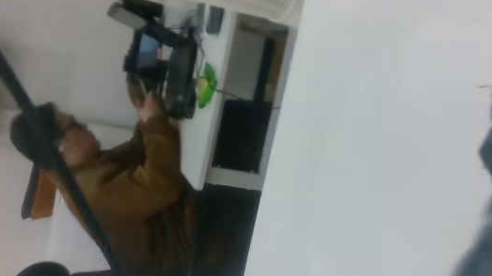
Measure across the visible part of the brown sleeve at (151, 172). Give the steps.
Real size ≈ 32.0 cm
Endpoints: (122, 217), (178, 134)
Apparent size = √((178 − 122)² + (217 − 134)²) = 100 px
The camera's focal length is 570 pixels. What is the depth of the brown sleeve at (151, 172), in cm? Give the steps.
Distance from the camera = focal length × real size / apparent size = 570 × 32.0 / 100 = 182.4 cm
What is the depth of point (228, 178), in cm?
158.7
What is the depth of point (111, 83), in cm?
303.1
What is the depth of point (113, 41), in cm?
298.6
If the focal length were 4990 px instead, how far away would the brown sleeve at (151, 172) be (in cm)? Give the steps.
Distance from the camera = focal length × real size / apparent size = 4990 × 32.0 / 100 = 1596.8 cm
